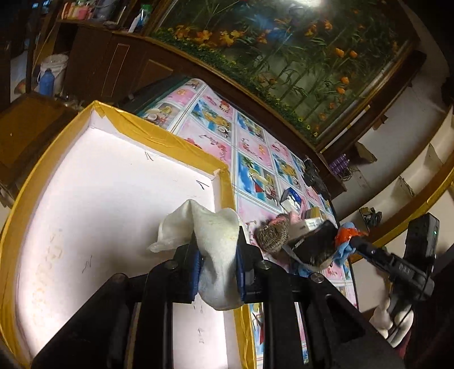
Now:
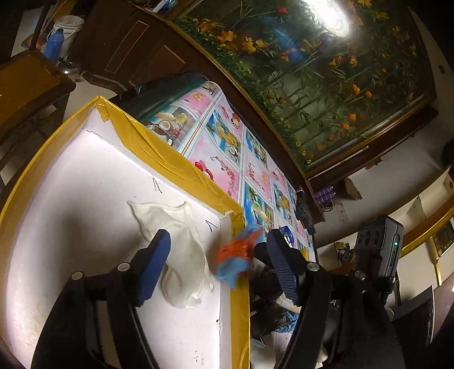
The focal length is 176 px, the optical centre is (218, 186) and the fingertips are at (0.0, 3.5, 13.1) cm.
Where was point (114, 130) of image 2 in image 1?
[110, 122]
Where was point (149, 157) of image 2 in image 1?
[139, 136]
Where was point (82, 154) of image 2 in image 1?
[88, 143]
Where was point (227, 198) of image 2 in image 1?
[210, 157]
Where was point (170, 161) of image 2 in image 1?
[154, 135]
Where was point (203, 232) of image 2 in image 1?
[195, 190]
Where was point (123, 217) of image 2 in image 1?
[123, 182]
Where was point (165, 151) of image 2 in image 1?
[148, 128]
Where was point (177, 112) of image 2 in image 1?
[162, 106]
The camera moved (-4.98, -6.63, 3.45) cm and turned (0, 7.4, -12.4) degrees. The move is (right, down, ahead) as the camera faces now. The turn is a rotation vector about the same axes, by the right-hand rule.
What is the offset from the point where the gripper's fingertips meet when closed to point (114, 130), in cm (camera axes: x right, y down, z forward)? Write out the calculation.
Same point in image 1: (110, 122)
Lens distortion: too large to triangulate
Estimated depth ≈ 14.5 cm
Right of the camera ≈ -10.2 cm
Down from the camera ≈ -5.5 cm
From the fingertips = (right, down, depth) − fingertips = (-10.2, -5.5, 14.5) − (0.0, 3.5, 13.1) = (-10.2, -9.0, 1.4) cm
Between the fingers? no
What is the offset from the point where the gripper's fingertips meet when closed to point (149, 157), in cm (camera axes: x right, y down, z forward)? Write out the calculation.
Same point in image 1: (139, 136)
Lens distortion: too large to triangulate
Estimated depth ≈ 17.5 cm
Right of the camera ≈ -7.3 cm
Down from the camera ≈ -3.1 cm
From the fingertips = (right, down, depth) − fingertips = (-7.3, -3.1, 17.5) − (0.0, 3.5, 13.1) = (-7.3, -6.6, 4.4) cm
Between the fingers? no
